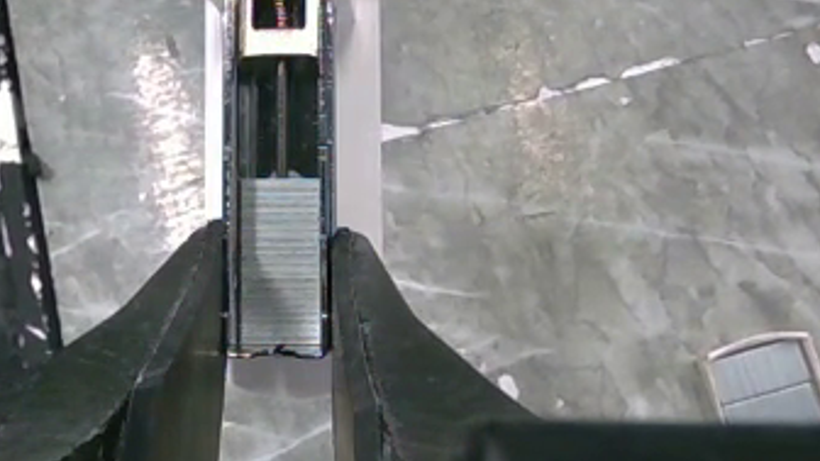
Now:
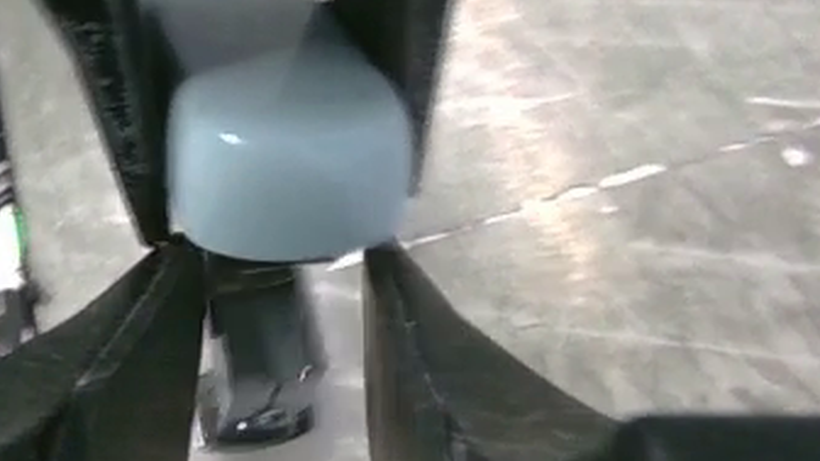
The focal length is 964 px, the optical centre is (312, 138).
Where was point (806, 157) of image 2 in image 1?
out of view
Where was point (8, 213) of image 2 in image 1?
[9, 86]
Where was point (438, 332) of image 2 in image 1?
on the gripper
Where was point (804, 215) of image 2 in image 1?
out of view
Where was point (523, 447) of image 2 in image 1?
on the gripper
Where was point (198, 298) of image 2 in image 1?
on the gripper
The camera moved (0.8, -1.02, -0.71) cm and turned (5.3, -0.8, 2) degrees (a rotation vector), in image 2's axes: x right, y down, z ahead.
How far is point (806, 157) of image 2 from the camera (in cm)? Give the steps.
Same point in image 1: out of view, so can't triangulate
Estimated depth ≈ 30.5 cm
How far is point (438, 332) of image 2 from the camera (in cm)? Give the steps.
Same point in image 1: it moves with the camera, so can't triangulate
Estimated depth ≈ 10.1 cm
